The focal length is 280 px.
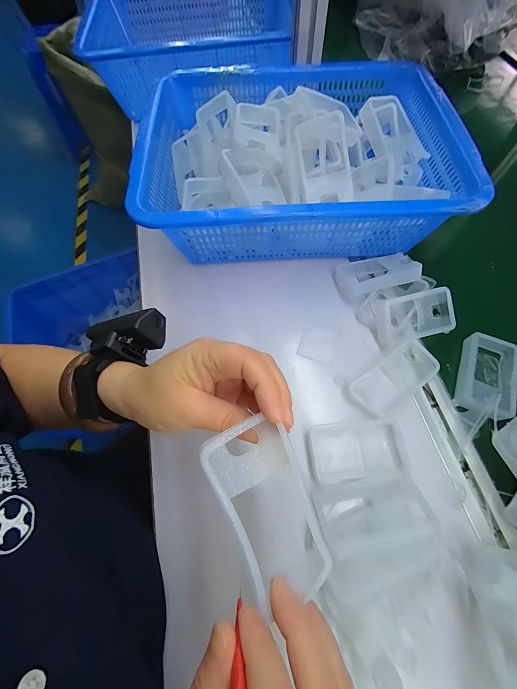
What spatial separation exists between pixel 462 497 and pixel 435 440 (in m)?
0.055

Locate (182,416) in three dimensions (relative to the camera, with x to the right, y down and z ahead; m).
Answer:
(-0.047, 0.045, 0.173)

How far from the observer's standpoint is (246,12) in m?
0.614

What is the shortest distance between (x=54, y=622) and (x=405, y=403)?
0.331 metres

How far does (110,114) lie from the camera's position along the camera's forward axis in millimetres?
1268

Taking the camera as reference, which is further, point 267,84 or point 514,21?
point 514,21

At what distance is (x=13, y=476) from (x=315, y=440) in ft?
0.787

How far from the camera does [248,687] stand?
115 mm

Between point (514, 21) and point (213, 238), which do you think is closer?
point (213, 238)

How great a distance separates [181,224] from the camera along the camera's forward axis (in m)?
0.284

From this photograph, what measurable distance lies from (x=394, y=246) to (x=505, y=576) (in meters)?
0.348

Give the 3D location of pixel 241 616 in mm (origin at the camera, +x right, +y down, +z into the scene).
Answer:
(-8, 135, 139)

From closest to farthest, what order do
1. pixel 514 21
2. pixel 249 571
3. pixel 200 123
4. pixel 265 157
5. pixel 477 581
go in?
pixel 249 571 < pixel 477 581 < pixel 265 157 < pixel 200 123 < pixel 514 21

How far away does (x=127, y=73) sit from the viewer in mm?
482

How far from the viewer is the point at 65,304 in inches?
37.83

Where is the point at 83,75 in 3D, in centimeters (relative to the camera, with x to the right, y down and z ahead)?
(-70.5, -108.1, 112.5)

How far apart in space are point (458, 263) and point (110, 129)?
1.649m

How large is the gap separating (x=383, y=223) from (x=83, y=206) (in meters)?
1.884

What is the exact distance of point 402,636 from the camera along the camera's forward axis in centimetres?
23.0

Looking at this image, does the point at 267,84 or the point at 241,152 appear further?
the point at 267,84

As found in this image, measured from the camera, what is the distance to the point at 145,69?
478 mm

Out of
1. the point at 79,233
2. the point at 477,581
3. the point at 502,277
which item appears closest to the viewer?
the point at 477,581

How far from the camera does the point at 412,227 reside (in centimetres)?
33.3
